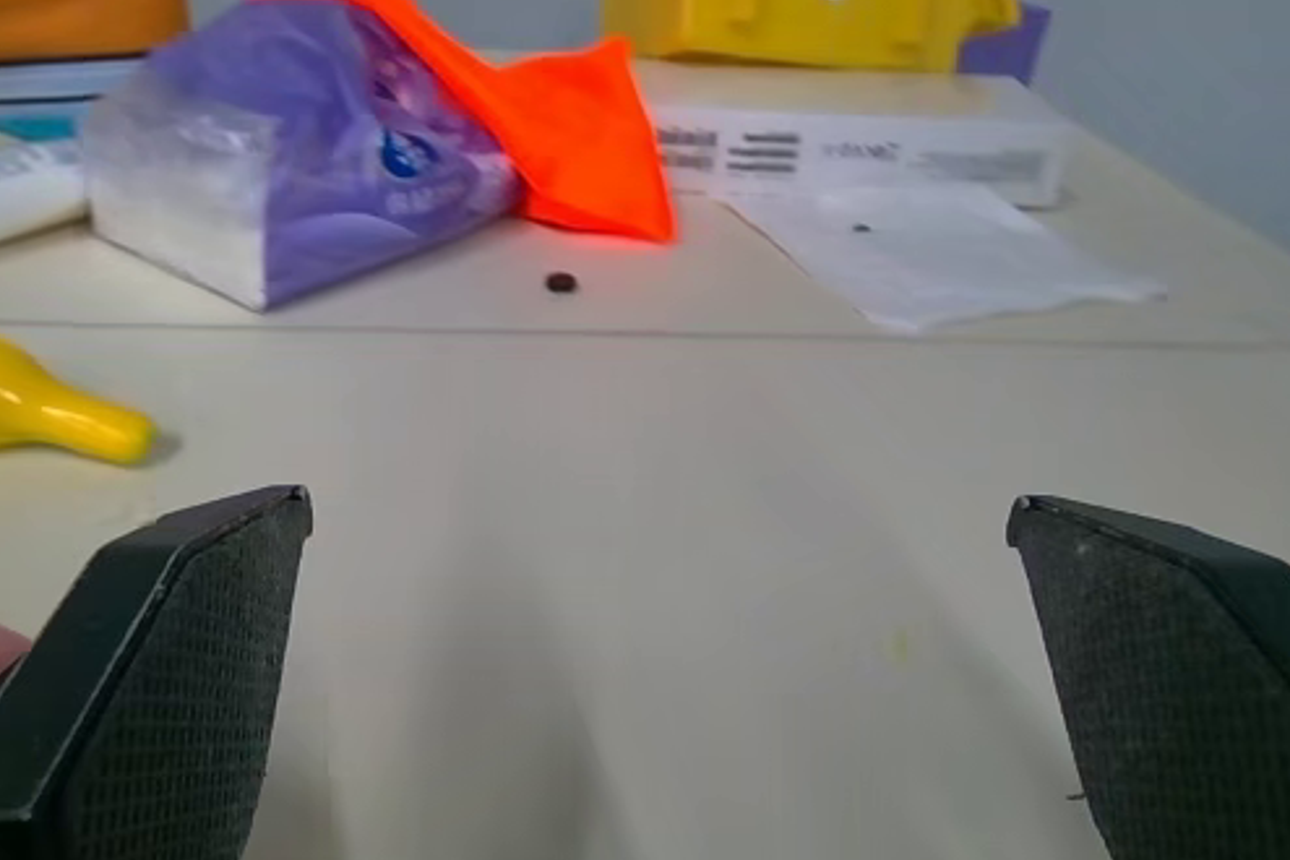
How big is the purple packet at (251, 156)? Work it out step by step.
Real span ≈ 12.5 cm
Edges: (94, 215), (440, 86)
Span in the image = sqrt((440 - 94)^2 + (215 - 86)^2) = 369 px
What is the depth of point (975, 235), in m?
0.410
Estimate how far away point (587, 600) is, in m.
0.202
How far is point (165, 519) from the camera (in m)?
0.087
